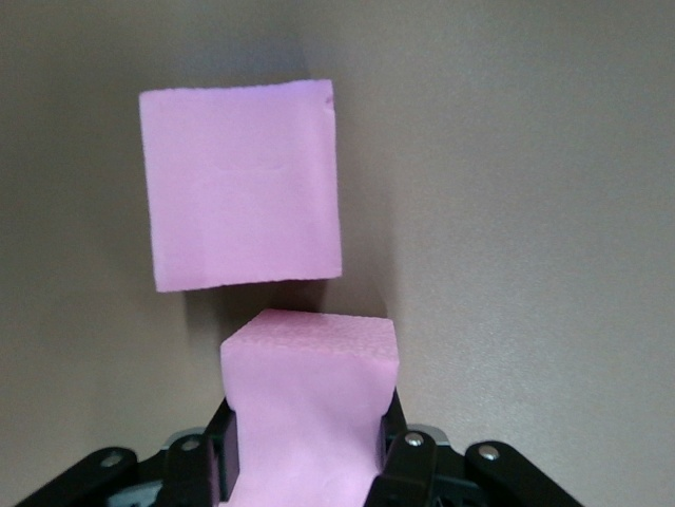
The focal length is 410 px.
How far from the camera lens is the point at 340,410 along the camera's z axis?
4.89 inches

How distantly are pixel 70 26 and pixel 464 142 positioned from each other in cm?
18.8

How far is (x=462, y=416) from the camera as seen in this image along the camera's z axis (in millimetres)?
192

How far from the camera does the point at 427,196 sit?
0.18m

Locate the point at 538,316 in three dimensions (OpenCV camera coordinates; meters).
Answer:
(0.091, 0.028, 0.186)

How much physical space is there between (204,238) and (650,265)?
0.19m

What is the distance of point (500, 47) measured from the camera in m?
0.18

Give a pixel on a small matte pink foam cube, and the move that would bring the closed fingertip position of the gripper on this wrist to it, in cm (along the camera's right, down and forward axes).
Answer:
[309, 394], offset (0.2, -1.7, -4.0)

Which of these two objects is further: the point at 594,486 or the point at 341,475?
the point at 594,486

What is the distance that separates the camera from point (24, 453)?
0.666 feet

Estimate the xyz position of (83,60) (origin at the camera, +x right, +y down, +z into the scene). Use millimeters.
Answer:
(-118, -90, 187)

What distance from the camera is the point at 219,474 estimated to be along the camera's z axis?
0.393 feet

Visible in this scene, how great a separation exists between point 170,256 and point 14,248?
4.86 inches

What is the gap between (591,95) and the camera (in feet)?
0.59

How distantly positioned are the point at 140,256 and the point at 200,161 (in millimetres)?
88

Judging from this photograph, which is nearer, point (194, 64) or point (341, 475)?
point (341, 475)

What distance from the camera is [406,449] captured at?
110mm
